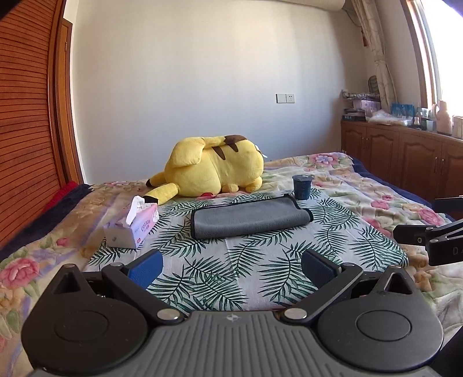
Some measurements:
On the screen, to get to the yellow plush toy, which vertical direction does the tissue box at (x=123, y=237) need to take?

Up

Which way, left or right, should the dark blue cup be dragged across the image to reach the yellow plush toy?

Left

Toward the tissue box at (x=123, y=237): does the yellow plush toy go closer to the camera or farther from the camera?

Closer

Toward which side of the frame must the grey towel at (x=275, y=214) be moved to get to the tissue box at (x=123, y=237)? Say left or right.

Left

